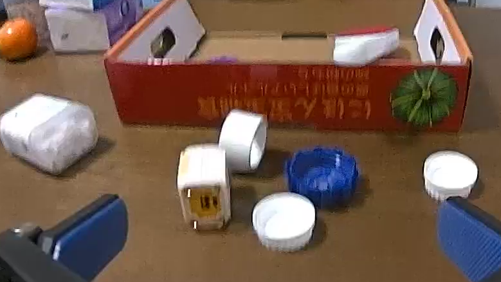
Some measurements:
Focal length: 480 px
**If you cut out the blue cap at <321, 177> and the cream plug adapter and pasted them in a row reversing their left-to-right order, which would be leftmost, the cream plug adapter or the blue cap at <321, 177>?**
the blue cap

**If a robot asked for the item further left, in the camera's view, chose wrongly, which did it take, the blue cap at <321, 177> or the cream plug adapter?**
the blue cap

